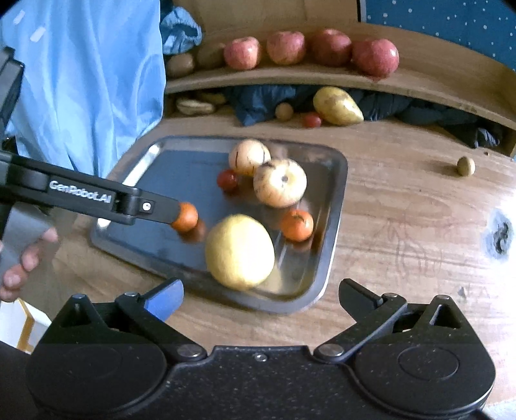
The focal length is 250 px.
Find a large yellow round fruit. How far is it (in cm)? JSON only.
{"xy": [240, 252], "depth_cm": 19.3}
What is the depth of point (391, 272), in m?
0.194
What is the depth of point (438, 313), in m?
0.072
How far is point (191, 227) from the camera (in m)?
0.260
